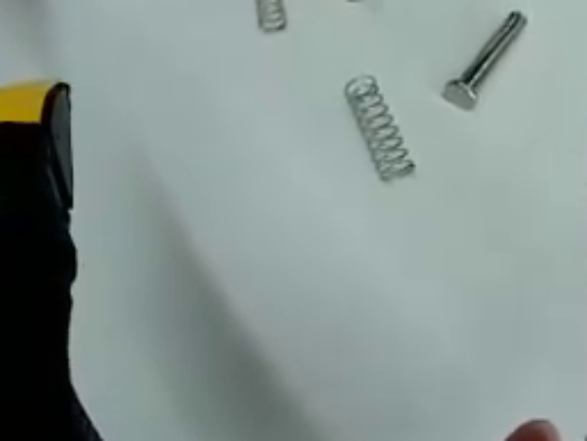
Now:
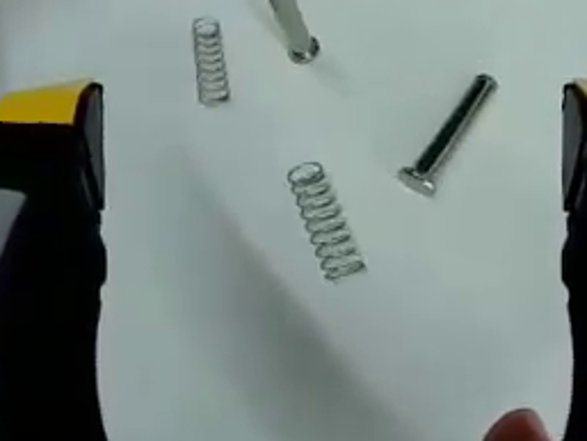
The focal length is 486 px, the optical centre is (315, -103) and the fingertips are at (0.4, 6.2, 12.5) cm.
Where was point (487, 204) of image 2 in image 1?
[519, 119]
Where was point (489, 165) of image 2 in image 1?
[520, 87]
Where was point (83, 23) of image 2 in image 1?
out of view
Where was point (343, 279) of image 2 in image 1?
[394, 180]
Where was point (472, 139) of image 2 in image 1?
[507, 64]
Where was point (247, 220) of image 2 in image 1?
[305, 129]
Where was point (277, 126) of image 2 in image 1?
[332, 50]
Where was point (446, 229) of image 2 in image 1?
[484, 138]
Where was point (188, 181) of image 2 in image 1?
[248, 95]
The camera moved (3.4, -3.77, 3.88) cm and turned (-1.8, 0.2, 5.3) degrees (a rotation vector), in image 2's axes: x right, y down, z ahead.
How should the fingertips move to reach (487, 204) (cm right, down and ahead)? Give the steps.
In image 1: (519, 119)
Lens distortion: too large to triangulate
Depth by eye ≈ 15.9 cm
Right of the camera ≈ 7.0 cm
Down from the camera ≈ 12.5 cm
From the fingertips = (right, down, depth) - fingertips = (7.0, 12.5, 15.9) - (0.4, 6.2, 12.5) = (6.6, 6.3, 3.4) cm
Between the fingers? no
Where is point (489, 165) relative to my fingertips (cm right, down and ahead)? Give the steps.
In image 1: (520, 87)
Lens distortion: too large to triangulate
Depth by eye ≈ 17.3 cm
Right of the camera ≈ 7.4 cm
Down from the camera ≈ 11.3 cm
From the fingertips = (right, down, depth) - fingertips = (7.4, 11.3, 17.3) - (0.4, 6.2, 12.5) = (7.0, 5.1, 4.8) cm
Between the fingers? no
